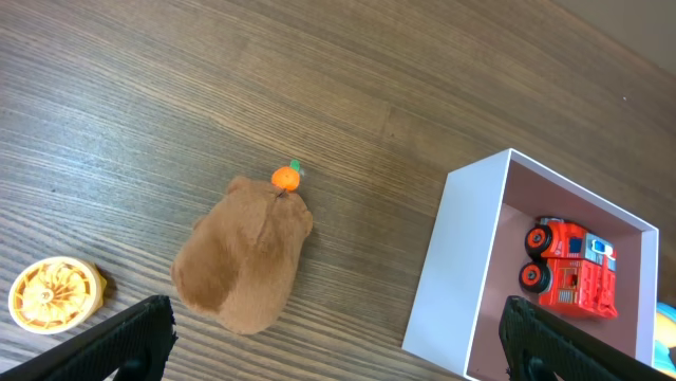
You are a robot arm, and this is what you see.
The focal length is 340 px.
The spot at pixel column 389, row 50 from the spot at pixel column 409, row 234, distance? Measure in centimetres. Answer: 20.9 cm
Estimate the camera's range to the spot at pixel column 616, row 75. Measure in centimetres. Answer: 51.4 cm
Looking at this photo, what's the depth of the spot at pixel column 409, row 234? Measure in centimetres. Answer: 35.1 cm
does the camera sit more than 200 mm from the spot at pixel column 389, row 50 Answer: yes
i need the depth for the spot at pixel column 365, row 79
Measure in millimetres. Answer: 373 mm
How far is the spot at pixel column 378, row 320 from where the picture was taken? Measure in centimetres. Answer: 32.3 cm
